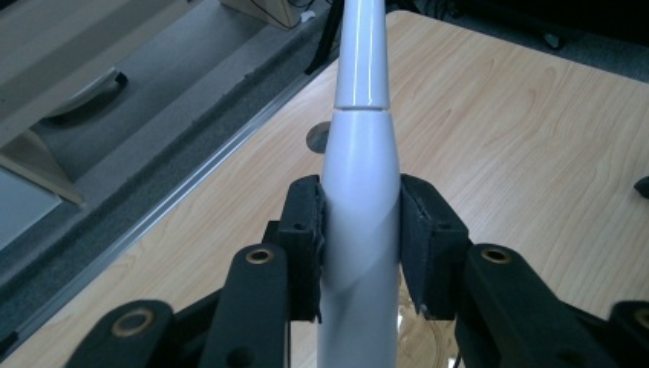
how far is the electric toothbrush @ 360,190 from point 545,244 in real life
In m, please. 0.275
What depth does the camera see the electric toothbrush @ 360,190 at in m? 0.088
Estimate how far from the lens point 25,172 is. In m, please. 1.146
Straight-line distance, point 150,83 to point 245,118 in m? 0.597
